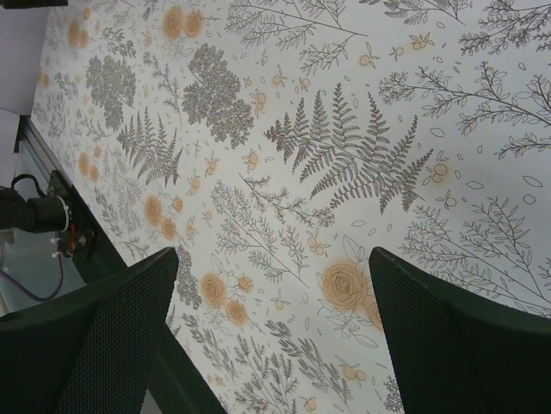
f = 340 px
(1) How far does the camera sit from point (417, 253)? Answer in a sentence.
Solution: Looking through the camera, point (417, 253) is about 0.26 m away.
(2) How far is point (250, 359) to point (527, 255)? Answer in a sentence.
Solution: The real-world distance between point (250, 359) and point (527, 255) is approximately 0.28 m.
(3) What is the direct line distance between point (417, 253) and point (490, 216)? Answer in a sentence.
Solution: Point (417, 253) and point (490, 216) sit about 0.06 m from each other.
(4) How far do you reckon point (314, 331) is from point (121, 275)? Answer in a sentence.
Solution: From point (314, 331) to point (121, 275) it is 0.25 m.
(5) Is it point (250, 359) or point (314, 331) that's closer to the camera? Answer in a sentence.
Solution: Out of point (250, 359) and point (314, 331), closest to the camera is point (314, 331).
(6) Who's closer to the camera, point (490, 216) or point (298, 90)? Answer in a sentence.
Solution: Measured from the camera, the closer of point (490, 216) and point (298, 90) is point (490, 216).
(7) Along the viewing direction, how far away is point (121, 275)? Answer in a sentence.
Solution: Point (121, 275) appears at a camera distance of 0.11 m.
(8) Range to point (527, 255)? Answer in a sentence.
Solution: Point (527, 255) sits 0.22 m from the camera.
